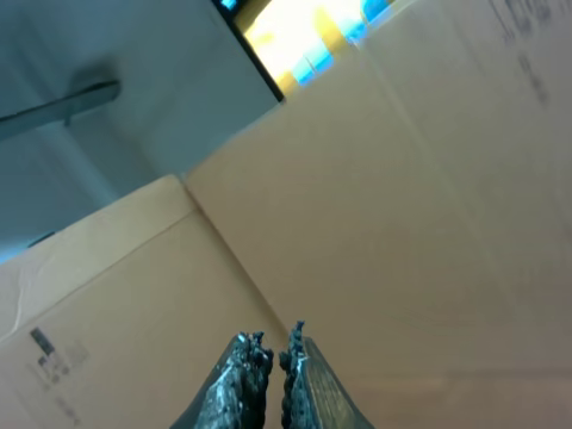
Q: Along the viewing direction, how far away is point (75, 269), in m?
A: Approximately 0.96 m
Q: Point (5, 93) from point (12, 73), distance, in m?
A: Approximately 0.23 m
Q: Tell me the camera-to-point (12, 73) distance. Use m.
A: Approximately 3.53 m
